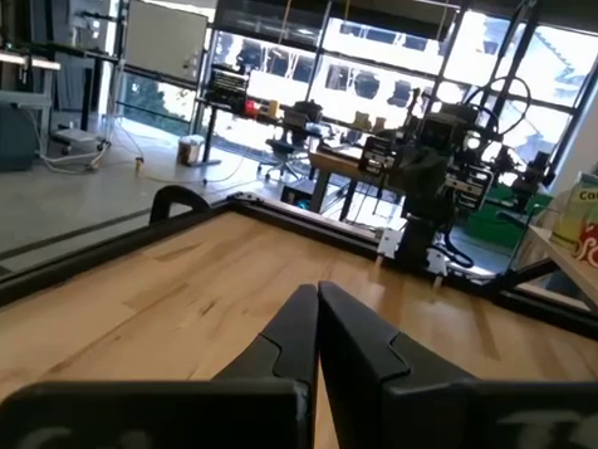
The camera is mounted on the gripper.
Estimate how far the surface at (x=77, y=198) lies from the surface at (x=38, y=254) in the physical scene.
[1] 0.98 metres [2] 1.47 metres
[1] 0.98 metres
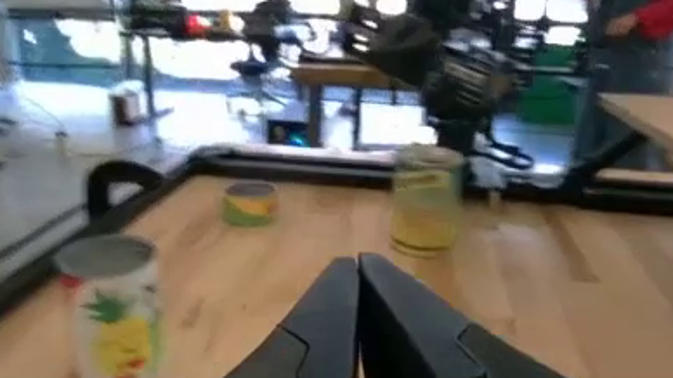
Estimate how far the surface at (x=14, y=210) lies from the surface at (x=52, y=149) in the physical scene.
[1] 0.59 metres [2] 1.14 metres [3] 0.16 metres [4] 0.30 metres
[2] 1.14 metres
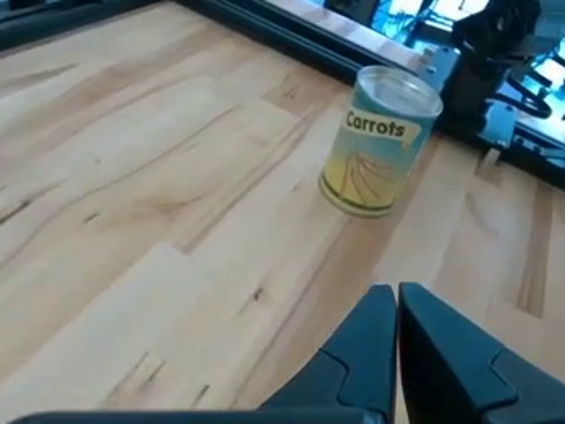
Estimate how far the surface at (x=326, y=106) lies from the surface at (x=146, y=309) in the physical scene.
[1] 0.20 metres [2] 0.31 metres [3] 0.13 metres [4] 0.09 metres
[2] 0.31 metres
